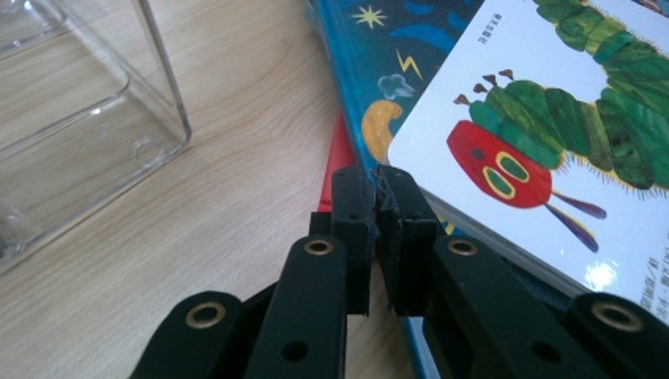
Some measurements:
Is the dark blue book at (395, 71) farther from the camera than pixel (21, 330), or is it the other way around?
the dark blue book at (395, 71)
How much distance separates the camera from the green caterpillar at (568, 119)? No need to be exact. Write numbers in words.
one hundred forty-six millimetres
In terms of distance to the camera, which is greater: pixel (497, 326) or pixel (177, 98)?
pixel (177, 98)
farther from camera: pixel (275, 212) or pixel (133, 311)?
pixel (275, 212)
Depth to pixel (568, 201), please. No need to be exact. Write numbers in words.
one hundred twenty-eight millimetres
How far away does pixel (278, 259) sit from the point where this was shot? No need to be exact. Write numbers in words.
one hundred forty-four millimetres
